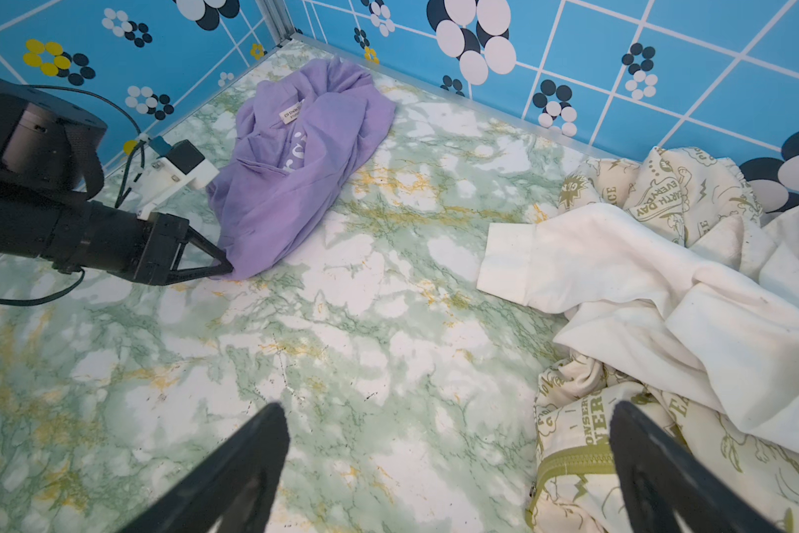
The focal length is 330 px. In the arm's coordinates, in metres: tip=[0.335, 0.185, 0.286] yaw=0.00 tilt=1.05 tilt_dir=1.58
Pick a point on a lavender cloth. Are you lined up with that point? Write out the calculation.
Lavender cloth: pixel (269, 204)
Spot straight below the gripper: (445, 450)
Error right in the picture ≈ -0.224 m
Error up in the picture ≈ 0.252 m
Picture right, in the arm's axes = (cos(yaw), sin(yaw)) = (cos(0.00), sin(0.00)) = (1.000, 0.000)
Picture up, in the arm's axes = (-sin(yaw), cos(yaw)) = (0.000, 1.000)
Move = error right × picture right + error up × picture up = -0.224 × (1.000, 0.000) + 0.252 × (0.000, 1.000) = (-0.224, 0.252) m
Target = tip + move = (0.335, 0.185) + (-0.224, 0.252) = (0.111, 0.437) m
Distance to move = √((-0.224)² + 0.252²) = 0.337 m
Lined up (within 0.02 m)? 0.337 ≥ 0.02, so no
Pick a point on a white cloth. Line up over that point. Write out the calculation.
White cloth: pixel (778, 351)
Spot straight below the gripper: (445, 450)
Error right in the picture ≈ 0.245 m
Error up in the picture ≈ 0.053 m
Picture right, in the arm's axes = (cos(yaw), sin(yaw)) = (cos(0.00), sin(0.00)) = (1.000, 0.000)
Picture up, in the arm's axes = (-sin(yaw), cos(yaw)) = (0.000, 1.000)
Move = error right × picture right + error up × picture up = 0.245 × (1.000, 0.000) + 0.053 × (0.000, 1.000) = (0.245, 0.053) m
Target = tip + move = (0.335, 0.185) + (0.245, 0.053) = (0.580, 0.238) m
Distance to move = √(0.245² + 0.053²) = 0.251 m
Lined up already (within 0.02 m)? 0.251 ≥ 0.02, so no
